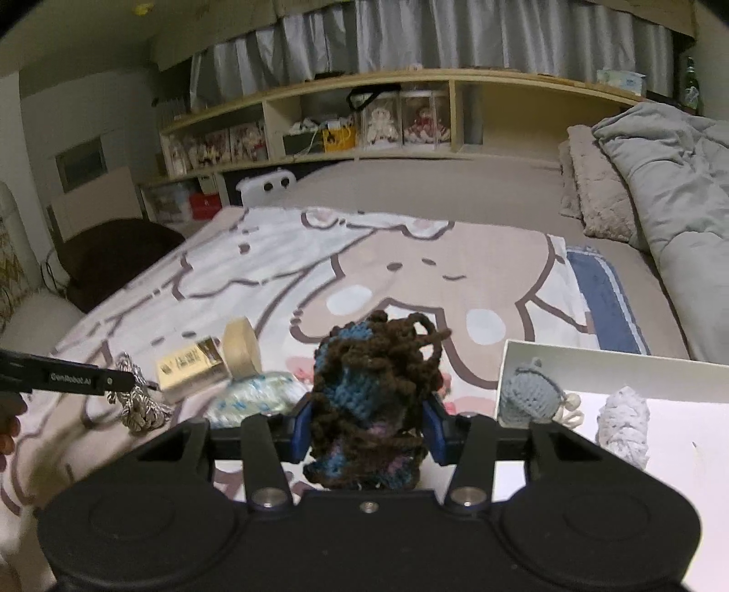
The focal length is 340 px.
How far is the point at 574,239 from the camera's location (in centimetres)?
57.3

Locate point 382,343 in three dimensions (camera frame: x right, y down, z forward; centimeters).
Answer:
(0.3, 1.0, 12.3)

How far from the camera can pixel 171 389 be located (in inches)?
11.36

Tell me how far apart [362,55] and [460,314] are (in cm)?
127.0

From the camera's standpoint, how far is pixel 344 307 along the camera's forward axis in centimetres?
41.5

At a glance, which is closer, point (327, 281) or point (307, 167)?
point (327, 281)

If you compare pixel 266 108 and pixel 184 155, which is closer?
pixel 266 108

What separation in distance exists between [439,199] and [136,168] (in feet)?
7.555

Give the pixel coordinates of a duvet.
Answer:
(673, 191)

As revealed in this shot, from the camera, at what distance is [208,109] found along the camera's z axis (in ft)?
3.764

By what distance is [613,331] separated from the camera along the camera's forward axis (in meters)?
0.328

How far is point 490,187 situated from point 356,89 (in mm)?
628

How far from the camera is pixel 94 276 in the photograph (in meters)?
0.861

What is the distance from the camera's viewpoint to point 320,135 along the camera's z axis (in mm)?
1156

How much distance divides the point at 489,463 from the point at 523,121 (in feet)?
4.370

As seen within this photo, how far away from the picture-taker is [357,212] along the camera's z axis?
647mm

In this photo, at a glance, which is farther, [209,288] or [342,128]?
[342,128]

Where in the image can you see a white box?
[687,440]

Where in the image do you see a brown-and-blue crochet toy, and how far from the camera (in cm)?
(374,400), 11.6 cm

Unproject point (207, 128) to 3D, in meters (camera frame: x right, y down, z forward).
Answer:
(-0.831, -0.940, 1.359)
